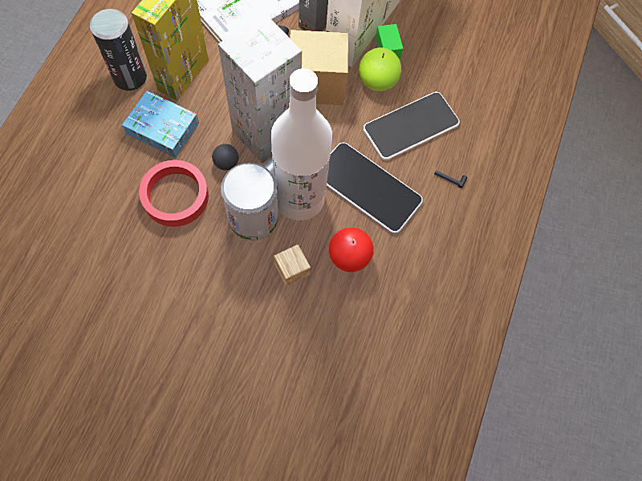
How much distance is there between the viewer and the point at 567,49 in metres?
1.072

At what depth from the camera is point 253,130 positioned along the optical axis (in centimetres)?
89.3

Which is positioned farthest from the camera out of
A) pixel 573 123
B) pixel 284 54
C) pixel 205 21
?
pixel 573 123

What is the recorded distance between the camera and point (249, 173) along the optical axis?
2.755 ft

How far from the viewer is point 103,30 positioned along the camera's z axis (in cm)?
88.0

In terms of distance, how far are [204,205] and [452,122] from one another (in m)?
0.411

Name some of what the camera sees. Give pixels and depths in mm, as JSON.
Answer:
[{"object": "box", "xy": [172, 42], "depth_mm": 896}, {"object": "bottle", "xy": [301, 151], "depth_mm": 752}, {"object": "phone", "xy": [371, 188], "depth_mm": 953}]

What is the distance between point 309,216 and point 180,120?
0.247 metres

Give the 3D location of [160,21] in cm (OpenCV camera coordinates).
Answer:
(-21.4, -29.3, 84.1)

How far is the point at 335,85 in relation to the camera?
0.960 meters

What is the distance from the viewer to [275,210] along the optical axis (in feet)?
2.876

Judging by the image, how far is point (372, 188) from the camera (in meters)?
0.953

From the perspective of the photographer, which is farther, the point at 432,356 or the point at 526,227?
the point at 526,227

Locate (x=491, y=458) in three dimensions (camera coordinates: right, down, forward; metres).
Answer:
(0.382, 0.488, 1.409)

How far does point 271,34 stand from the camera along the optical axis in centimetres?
79.5

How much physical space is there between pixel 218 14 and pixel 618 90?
1.246 m

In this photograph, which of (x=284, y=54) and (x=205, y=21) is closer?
(x=284, y=54)

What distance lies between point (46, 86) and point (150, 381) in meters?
0.506
